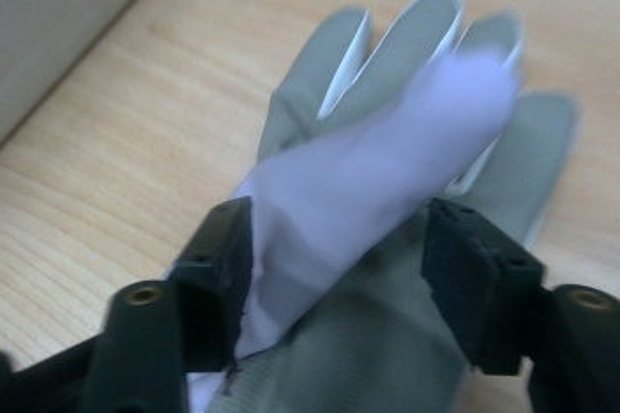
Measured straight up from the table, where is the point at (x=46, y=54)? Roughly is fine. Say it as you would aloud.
Eighteen millimetres.

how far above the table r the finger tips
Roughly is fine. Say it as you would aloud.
Forty-one millimetres.

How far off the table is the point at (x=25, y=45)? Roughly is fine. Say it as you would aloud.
Twenty-eight millimetres.

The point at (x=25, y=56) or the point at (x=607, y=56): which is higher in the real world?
The point at (x=25, y=56).

